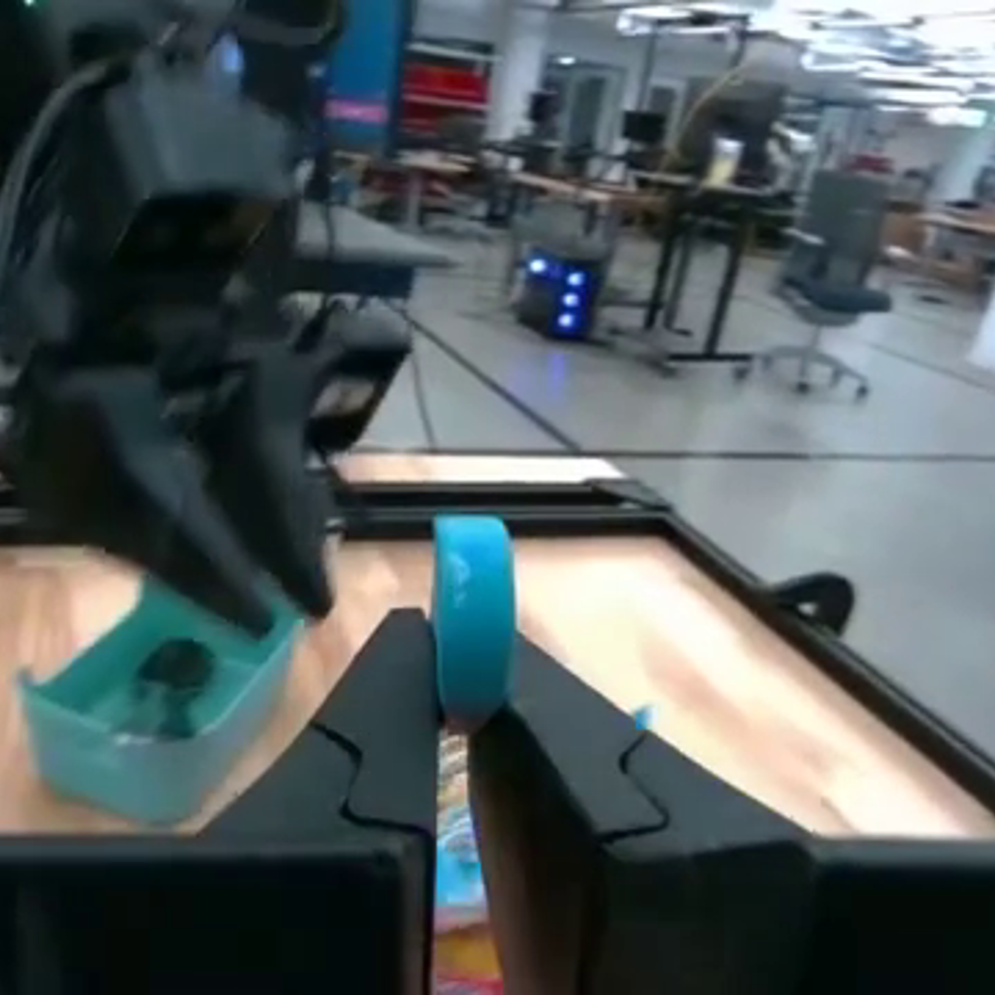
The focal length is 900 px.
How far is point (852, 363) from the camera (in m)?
5.345
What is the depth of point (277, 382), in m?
0.273
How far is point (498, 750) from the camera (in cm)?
8.1
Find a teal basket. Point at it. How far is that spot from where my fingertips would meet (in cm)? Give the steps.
Where the fingertips would meet: at (459, 657), depth ~ 10.9 cm
Teal basket: at (139, 775), depth ~ 39.4 cm
Ahead = object depth - fingertip depth = 39.4 - 10.9 = 28.5 cm
Right of the fingertips ~ -11.2 cm
Down from the fingertips ~ 10.1 cm
Straight-line distance = sqrt(ahead**2 + right**2 + down**2) = sqrt(28.5**2 + (-11.2)**2 + 10.1**2) = 32.2 cm
